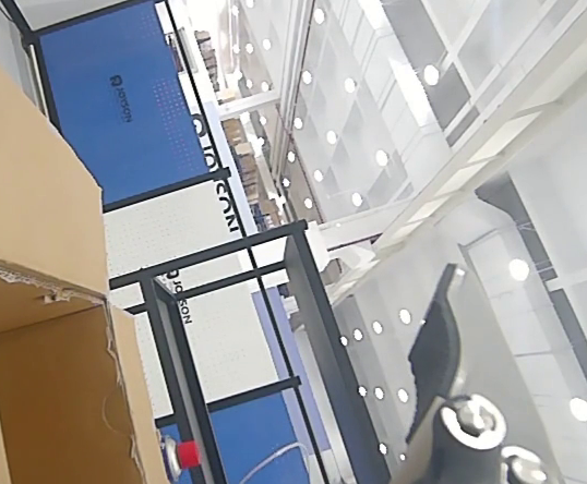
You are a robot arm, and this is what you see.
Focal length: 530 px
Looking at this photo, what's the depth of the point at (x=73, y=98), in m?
3.386 m
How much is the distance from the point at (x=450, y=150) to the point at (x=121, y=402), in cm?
528.6 cm
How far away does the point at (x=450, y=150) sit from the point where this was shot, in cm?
537.7 cm
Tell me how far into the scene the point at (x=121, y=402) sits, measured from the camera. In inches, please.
17.9 in
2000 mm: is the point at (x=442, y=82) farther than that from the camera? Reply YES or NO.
YES
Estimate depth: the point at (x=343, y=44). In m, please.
5.375 m
